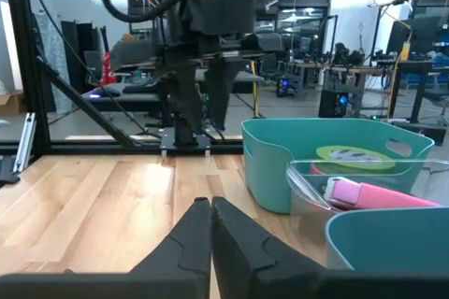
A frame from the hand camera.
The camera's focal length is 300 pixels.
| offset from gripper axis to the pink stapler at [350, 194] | 8.1 inches right, 5.0 inches down |
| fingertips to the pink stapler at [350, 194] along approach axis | 10.1 inches |
